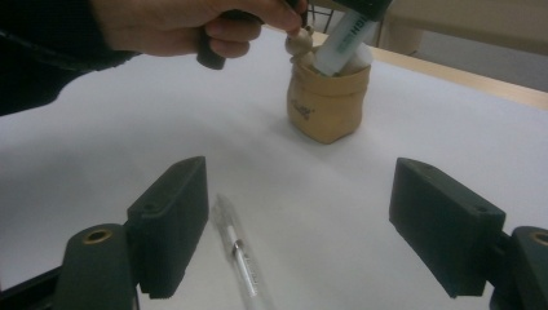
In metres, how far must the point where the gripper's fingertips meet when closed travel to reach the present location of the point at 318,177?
0.154

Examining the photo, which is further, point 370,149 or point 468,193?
point 370,149

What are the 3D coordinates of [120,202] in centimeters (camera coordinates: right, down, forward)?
(-13.6, 4.2, 24.9)

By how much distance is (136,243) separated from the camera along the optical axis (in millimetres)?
65

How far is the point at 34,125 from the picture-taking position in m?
0.345

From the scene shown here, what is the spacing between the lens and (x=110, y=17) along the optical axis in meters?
0.198

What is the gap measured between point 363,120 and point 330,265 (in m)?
0.185

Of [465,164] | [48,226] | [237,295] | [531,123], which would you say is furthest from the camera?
[531,123]

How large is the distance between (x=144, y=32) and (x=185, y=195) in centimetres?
18.2

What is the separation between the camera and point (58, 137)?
0.327 m

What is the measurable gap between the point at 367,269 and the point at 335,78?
0.157 meters

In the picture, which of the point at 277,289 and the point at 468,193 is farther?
the point at 277,289

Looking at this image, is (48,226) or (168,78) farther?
(168,78)

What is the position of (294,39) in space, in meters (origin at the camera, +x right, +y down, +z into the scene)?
(0.019, -0.108, 0.261)

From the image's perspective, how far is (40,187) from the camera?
0.875ft

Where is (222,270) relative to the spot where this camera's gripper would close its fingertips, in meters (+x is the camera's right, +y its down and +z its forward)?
(-0.045, 0.075, 0.086)

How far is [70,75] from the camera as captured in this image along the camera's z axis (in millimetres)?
228

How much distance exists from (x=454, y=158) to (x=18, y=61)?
0.375 m

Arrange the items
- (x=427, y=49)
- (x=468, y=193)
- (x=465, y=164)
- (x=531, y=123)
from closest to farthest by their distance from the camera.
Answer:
1. (x=468, y=193)
2. (x=465, y=164)
3. (x=531, y=123)
4. (x=427, y=49)

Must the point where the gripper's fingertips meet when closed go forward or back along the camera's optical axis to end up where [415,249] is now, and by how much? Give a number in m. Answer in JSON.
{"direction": "back", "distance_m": 0.025}

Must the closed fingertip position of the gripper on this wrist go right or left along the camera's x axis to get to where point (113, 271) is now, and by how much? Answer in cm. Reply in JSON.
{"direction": "left", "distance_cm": 3.8}

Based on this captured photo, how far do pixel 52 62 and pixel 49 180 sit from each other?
0.128 meters

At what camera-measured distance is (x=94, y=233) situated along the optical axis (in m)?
0.063

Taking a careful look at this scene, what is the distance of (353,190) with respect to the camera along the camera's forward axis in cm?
24.8

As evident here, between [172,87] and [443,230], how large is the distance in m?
0.402

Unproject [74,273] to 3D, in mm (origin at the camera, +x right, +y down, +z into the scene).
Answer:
(-36, 22, 51)

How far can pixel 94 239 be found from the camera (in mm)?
62
